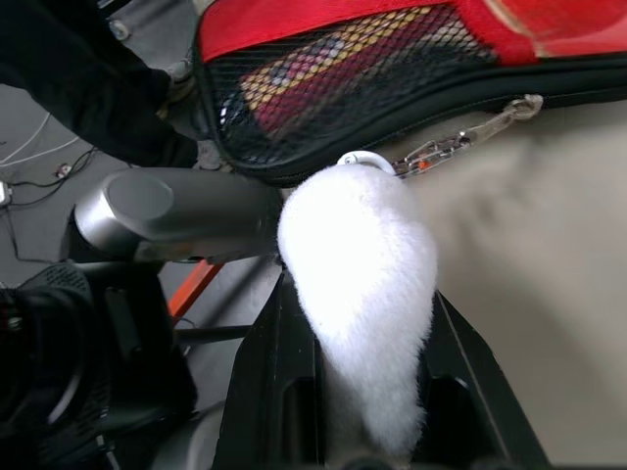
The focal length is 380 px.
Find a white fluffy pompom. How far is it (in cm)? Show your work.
Pixel: (362, 264)
Opposite edges: (328, 169), (422, 423)
Span in the image = sqrt((422 - 328)^2 + (423 - 169)^2) = 271 px
Real span ≈ 4.8 cm
Depth = focal length * real span / span in the image = 380 * 4.8 / 271 = 6.7 cm
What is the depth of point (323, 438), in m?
0.064
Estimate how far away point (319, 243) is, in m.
0.068
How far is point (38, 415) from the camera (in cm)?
21.0
